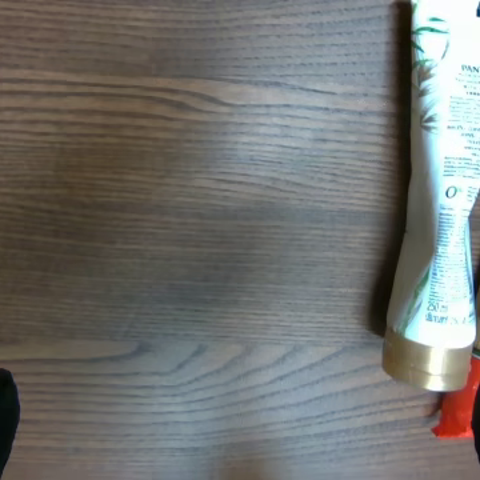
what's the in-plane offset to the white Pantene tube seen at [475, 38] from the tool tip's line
right 0.121 metres; up 0.069 metres
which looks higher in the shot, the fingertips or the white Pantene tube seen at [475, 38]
the white Pantene tube seen at [475, 38]
